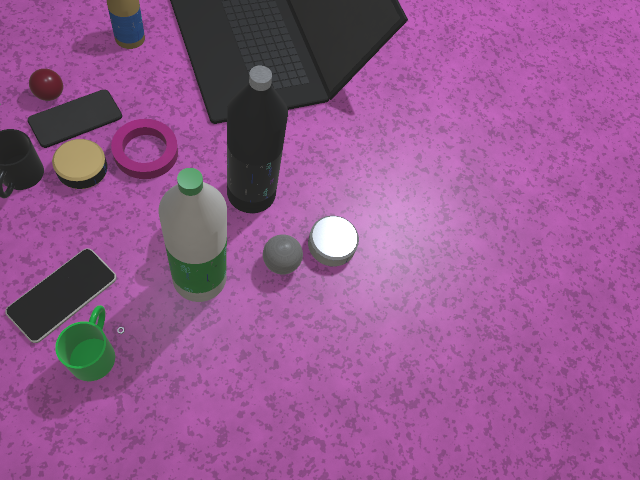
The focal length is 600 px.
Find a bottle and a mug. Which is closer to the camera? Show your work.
Bottle: at (255, 142), depth ~ 86.5 cm
Mug: at (21, 170), depth ~ 97.1 cm
Depths: 86.5 < 97.1
Answer: bottle
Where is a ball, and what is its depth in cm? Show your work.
Position in the image: (46, 84)
Opposite edges: (46, 69), (46, 100)
Size in pixels = 100 - 69 = 31 px
Actual size ~ 5.4 cm
Depth = focal length * actual size / size in pixels = 600 * 5.4 / 31 = 104.5 cm
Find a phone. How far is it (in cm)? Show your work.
Position in the image: (74, 118)
Opposite edges: (34, 133), (114, 102)
Size in pixels = sqrt((114 - 34)**2 + (133 - 102)**2) = 86 px
Actual size ~ 14.9 cm
Depth = focal length * actual size / size in pixels = 600 * 14.9 / 86 = 104.0 cm
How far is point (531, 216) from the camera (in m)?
1.140
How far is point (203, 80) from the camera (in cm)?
115.5
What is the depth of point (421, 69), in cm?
126.3
